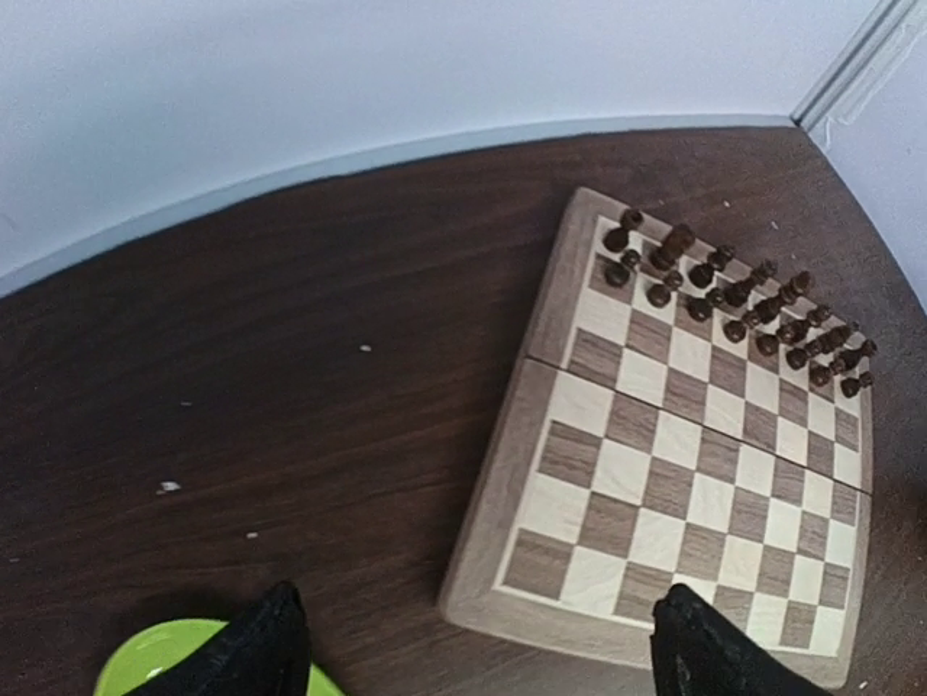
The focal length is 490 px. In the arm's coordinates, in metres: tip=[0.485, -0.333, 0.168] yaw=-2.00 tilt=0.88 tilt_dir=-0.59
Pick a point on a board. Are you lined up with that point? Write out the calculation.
Board: at (661, 456)
Spot straight below the gripper: (424, 590)
Gap right in the image ≈ 0.125 m
Gap up in the image ≈ 0.070 m
Image right, in the arm's axes = (cos(yaw), sin(yaw)) = (cos(-2.00), sin(-2.00)) = (-0.416, -0.909)
Image up, in the arm's axes = (-sin(yaw), cos(yaw)) = (0.909, -0.416)
Move = gap right × image right + gap up × image up = 0.125 × (-0.416, -0.909) + 0.070 × (0.909, -0.416) = (0.012, -0.143) m
Goal = tip + move = (0.485, -0.333) + (0.012, -0.143) = (0.497, -0.476) m
Distance to move = √(0.012² + (-0.143)²) = 0.144 m
Lined up (within 0.02 m)? 0.144 ≥ 0.02, so no
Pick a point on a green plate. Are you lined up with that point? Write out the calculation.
Green plate: at (152, 651)
Spot straight below the gripper: (424, 590)
Gap right in the image ≈ -0.139 m
Gap up in the image ≈ -0.049 m
Image right, in the arm's axes = (cos(yaw), sin(yaw)) = (cos(-2.00), sin(-2.00)) = (-0.416, -0.909)
Image up, in the arm's axes = (-sin(yaw), cos(yaw)) = (0.909, -0.416)
Move = gap right × image right + gap up × image up = -0.139 × (-0.416, -0.909) + (-0.049) × (0.909, -0.416) = (0.013, 0.147) m
Goal = tip + move = (0.485, -0.333) + (0.013, 0.147) = (0.498, -0.186) m
Distance to move = √(0.013² + 0.147²) = 0.148 m
Lined up (within 0.02 m)? 0.148 ≥ 0.02, so no
